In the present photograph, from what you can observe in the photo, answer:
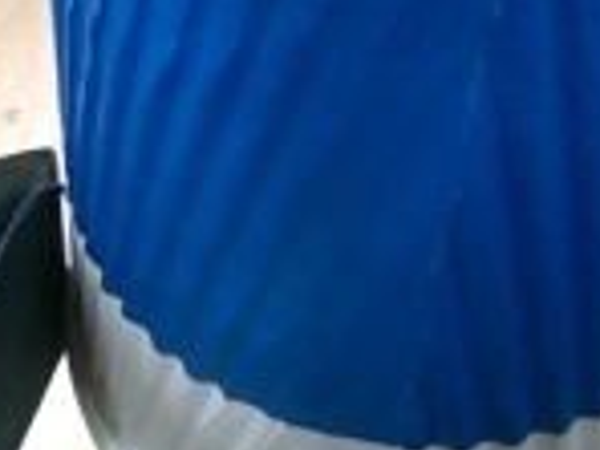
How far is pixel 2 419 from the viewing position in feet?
0.260

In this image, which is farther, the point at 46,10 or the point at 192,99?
the point at 46,10

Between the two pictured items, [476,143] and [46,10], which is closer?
[476,143]

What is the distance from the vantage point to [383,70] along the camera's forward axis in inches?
2.00

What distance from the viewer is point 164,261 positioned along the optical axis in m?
0.065

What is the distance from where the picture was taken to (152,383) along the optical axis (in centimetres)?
7.3

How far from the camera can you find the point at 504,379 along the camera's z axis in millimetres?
64

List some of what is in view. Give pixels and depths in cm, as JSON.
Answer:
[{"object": "cup", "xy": [439, 66], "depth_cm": 5.0}]

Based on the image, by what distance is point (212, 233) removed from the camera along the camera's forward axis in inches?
2.38

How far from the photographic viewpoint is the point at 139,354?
0.238ft

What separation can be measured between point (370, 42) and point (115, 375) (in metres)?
0.041

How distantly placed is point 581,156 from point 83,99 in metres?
0.036

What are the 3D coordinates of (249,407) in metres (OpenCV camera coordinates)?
(-0.004, 0.013, 0.067)

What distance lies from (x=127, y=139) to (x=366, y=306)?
20mm

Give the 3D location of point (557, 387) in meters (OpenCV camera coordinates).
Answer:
(0.019, 0.012, 0.066)

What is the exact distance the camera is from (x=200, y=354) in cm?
6.7
